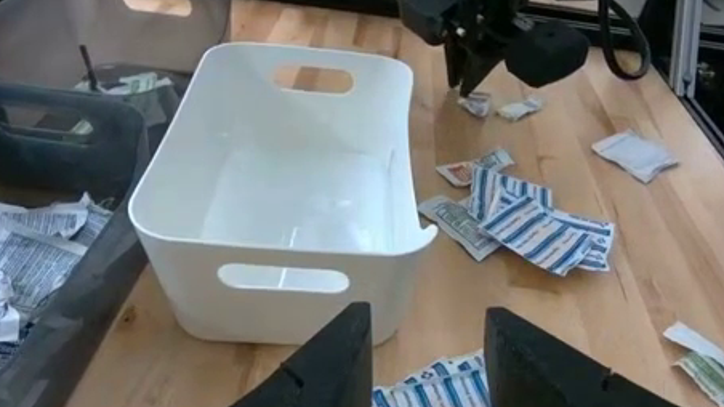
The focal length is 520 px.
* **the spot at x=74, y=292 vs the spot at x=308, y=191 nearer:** the spot at x=74, y=292
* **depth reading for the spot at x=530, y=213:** 0.36m
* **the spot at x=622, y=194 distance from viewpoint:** 0.41m
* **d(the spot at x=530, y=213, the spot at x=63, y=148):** 0.30m
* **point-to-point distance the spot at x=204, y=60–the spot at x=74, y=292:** 0.17m
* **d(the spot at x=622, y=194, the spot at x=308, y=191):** 0.25m
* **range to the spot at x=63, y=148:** 0.31m
